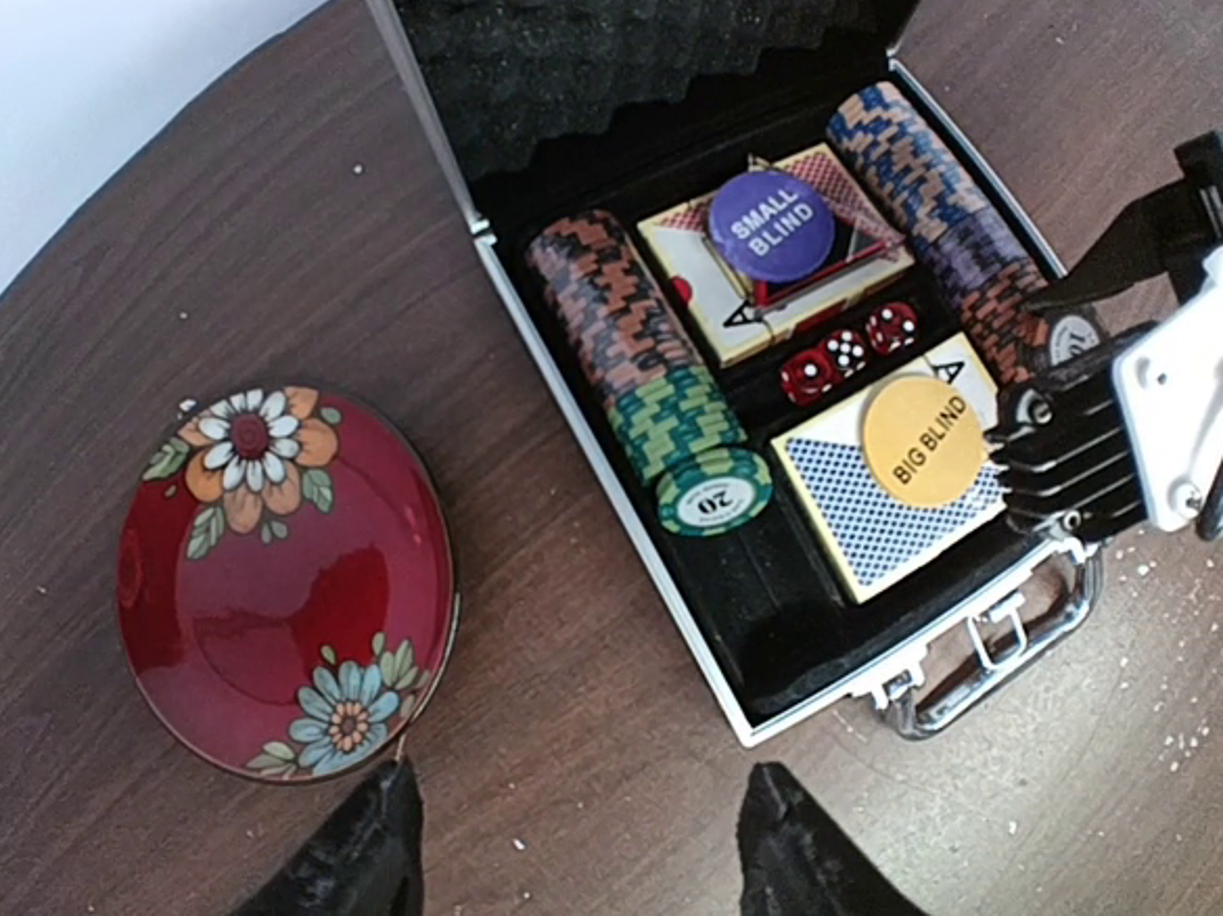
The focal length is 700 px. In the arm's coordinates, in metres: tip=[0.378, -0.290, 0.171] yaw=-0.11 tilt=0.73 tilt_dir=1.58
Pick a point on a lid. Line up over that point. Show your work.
Lid: at (287, 597)
Where the gripper would land: (623, 706)
Gap right in the picture ≈ -0.131 m
Gap up in the picture ≈ 0.036 m
Picture right, in the arm's axes = (cos(yaw), sin(yaw)) = (cos(-0.11), sin(-0.11)) = (0.994, -0.110)
Picture up, in the arm's axes = (-sin(yaw), cos(yaw)) = (0.110, 0.994)
Move = gap right × picture right + gap up × picture up = -0.131 × (0.994, -0.110) + 0.036 × (0.110, 0.994) = (-0.126, 0.050) m
Goal = tip + move = (0.378, -0.290) + (-0.126, 0.050) = (0.252, -0.240) m
Distance to move = √((-0.126)² + 0.050²) = 0.136 m
Lined up already (within 0.02 m)? 0.136 ≥ 0.02, so no
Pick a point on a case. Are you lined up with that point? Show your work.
Case: at (592, 59)
Where the gripper would land: (623, 706)
Gap right in the picture ≈ -0.003 m
Gap up in the picture ≈ 0.198 m
Picture right, in the arm's axes = (cos(yaw), sin(yaw)) = (cos(-0.11), sin(-0.11)) = (0.994, -0.110)
Picture up, in the arm's axes = (-sin(yaw), cos(yaw)) = (0.110, 0.994)
Move = gap right × picture right + gap up × picture up = -0.003 × (0.994, -0.110) + 0.198 × (0.110, 0.994) = (0.019, 0.197) m
Goal = tip + move = (0.378, -0.290) + (0.019, 0.197) = (0.397, -0.093) m
Distance to move = √(0.019² + 0.197²) = 0.198 m
Lined up (within 0.02 m)? 0.198 ≥ 0.02, so no
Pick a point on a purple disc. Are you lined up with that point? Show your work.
Purple disc: at (770, 224)
Where the gripper would land: (623, 706)
Gap right in the picture ≈ 0.057 m
Gap up in the picture ≈ 0.166 m
Picture right, in the arm's axes = (cos(yaw), sin(yaw)) = (cos(-0.11), sin(-0.11)) = (0.994, -0.110)
Picture up, in the arm's axes = (-sin(yaw), cos(yaw)) = (0.110, 0.994)
Move = gap right × picture right + gap up × picture up = 0.057 × (0.994, -0.110) + 0.166 × (0.110, 0.994) = (0.075, 0.159) m
Goal = tip + move = (0.378, -0.290) + (0.075, 0.159) = (0.453, -0.131) m
Distance to move = √(0.075² + 0.159²) = 0.176 m
Lined up (within 0.02 m)? 0.176 ≥ 0.02, so no
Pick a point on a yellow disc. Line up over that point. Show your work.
Yellow disc: at (922, 444)
Where the gripper would land: (623, 706)
Gap right in the picture ≈ 0.107 m
Gap up in the picture ≈ 0.086 m
Picture right, in the arm's axes = (cos(yaw), sin(yaw)) = (cos(-0.11), sin(-0.11)) = (0.994, -0.110)
Picture up, in the arm's axes = (-sin(yaw), cos(yaw)) = (0.110, 0.994)
Move = gap right × picture right + gap up × picture up = 0.107 × (0.994, -0.110) + 0.086 × (0.110, 0.994) = (0.116, 0.074) m
Goal = tip + move = (0.378, -0.290) + (0.116, 0.074) = (0.494, -0.216) m
Distance to move = √(0.116² + 0.074²) = 0.138 m
Lined up already (within 0.02 m)? 0.138 ≥ 0.02, so no
